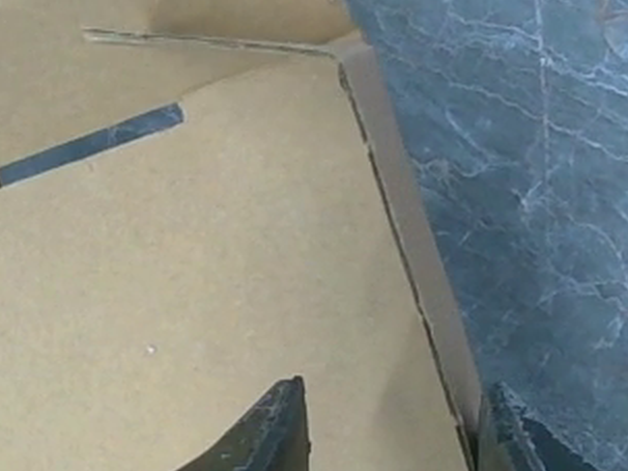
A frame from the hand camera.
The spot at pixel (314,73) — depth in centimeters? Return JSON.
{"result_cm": 16.6}

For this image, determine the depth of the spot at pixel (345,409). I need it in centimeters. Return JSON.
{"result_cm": 18.2}

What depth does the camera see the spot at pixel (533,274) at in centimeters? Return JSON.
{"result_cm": 26.1}

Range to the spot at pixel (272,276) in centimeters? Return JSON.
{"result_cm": 18.0}

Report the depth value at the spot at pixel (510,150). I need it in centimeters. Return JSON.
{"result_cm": 26.9}

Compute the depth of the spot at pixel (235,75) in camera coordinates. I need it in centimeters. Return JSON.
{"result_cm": 17.2}

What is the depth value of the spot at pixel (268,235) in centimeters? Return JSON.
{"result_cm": 17.8}

